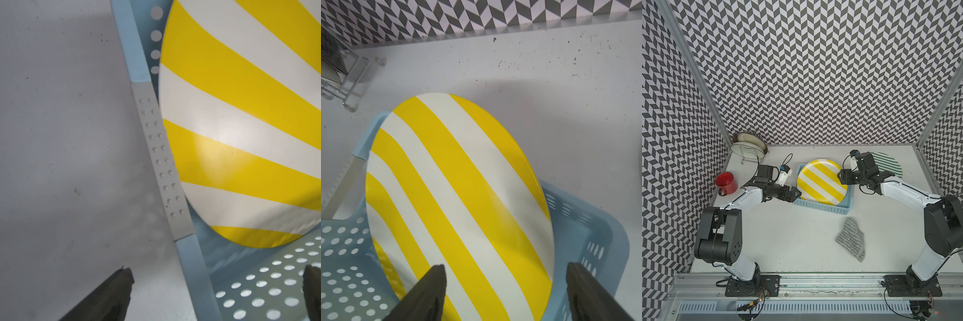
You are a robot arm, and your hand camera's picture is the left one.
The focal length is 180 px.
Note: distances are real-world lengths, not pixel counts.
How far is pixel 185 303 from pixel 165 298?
1.8 centimetres

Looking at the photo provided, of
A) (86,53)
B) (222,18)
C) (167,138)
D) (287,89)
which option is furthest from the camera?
(86,53)

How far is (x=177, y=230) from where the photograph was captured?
0.274ft

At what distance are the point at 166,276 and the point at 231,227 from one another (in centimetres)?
6.9

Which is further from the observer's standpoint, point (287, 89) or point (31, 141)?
point (31, 141)

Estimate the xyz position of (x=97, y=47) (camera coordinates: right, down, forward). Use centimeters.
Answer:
(-6.1, -10.9, 21.0)

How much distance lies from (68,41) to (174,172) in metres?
0.19

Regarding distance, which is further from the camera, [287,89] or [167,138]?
[287,89]

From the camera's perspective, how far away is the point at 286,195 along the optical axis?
0.16m

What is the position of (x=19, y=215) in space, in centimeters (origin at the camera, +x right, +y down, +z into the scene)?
(-10.3, 3.9, 16.2)

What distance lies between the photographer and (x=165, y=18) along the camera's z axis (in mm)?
140

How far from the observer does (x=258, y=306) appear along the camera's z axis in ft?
0.35

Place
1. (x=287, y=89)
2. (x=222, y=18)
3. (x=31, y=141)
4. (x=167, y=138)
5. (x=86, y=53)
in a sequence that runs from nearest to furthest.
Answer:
(x=167, y=138), (x=222, y=18), (x=287, y=89), (x=31, y=141), (x=86, y=53)

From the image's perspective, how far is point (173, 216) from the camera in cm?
8.4

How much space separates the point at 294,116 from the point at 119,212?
0.611 feet

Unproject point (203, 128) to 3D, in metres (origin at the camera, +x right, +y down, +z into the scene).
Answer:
(0.034, -0.023, 0.134)

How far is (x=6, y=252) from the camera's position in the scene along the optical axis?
0.16 metres

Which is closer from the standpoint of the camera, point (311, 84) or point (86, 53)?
point (311, 84)

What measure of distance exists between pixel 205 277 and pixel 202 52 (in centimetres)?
13.5

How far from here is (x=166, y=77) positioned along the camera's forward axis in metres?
0.12

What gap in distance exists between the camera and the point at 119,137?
0.18 meters

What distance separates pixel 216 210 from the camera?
142 mm

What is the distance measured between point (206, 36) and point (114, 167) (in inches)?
4.96
